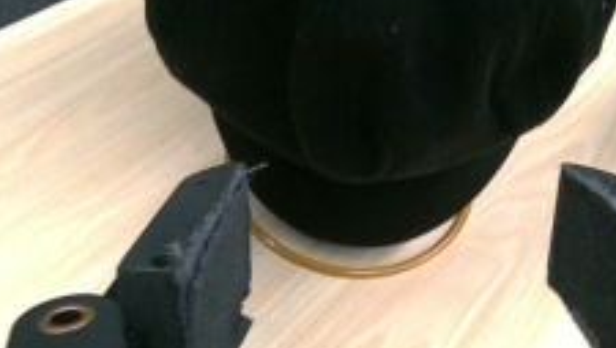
[request] What is the distance between the camera and pixel (258, 264)?
[reply] roughly 336 millimetres
[request] I'd like the distance from the camera to pixel (318, 12).
[reply] roughly 189 millimetres
[request] Is the separation between pixel (543, 237) and the camera under 600 millimetres?
[reply] yes
[request] In this picture, how far from the camera is pixel (496, 105)?
[reply] roughly 226 millimetres
[request] camera to pixel (9, 132) distance pls
[reply] roughly 381 millimetres
[request] From where the camera sits, does pixel (425, 195) lie nearer than pixel (110, 187)?
[reply] yes
